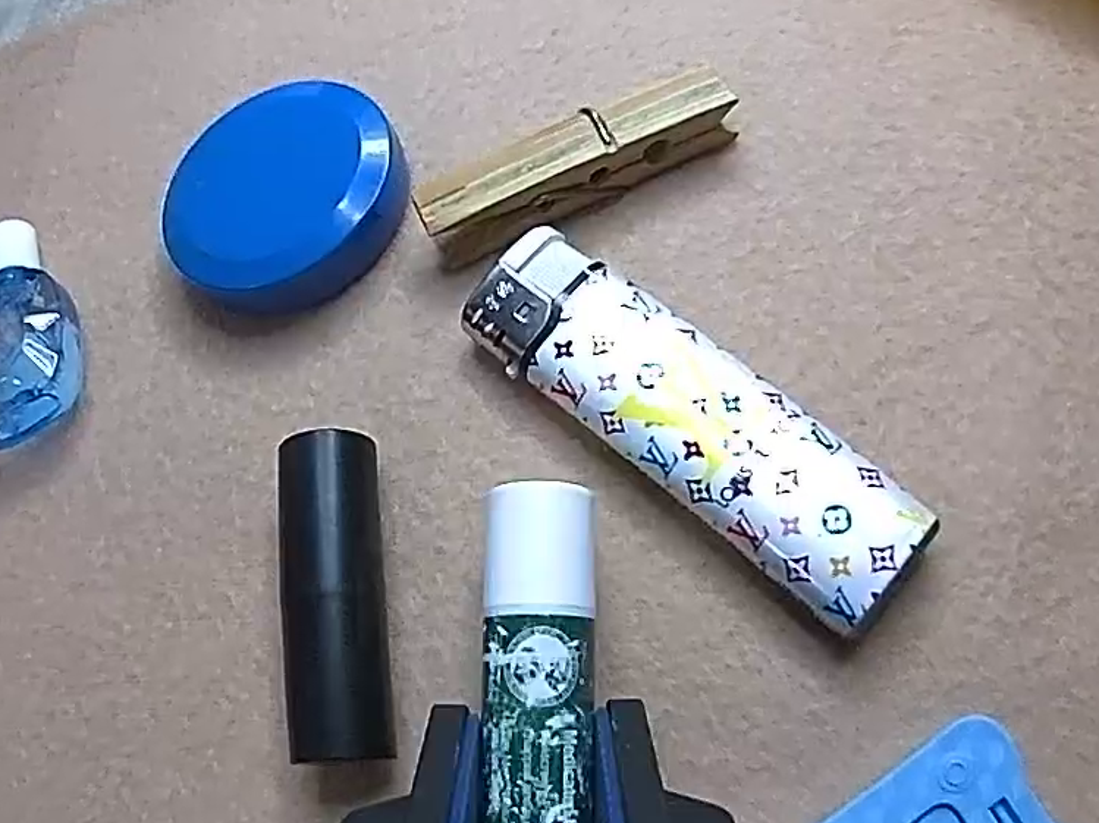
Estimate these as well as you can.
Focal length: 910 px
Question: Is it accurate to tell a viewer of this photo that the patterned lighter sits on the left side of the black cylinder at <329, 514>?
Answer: No.

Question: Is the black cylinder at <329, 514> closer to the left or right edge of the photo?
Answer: Left.

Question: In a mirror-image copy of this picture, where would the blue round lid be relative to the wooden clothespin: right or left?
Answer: Right.

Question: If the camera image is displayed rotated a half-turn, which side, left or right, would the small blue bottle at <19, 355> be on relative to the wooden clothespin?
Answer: Right.

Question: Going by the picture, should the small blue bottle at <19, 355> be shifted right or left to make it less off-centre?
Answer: Right.

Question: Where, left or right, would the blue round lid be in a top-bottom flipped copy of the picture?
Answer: Left.

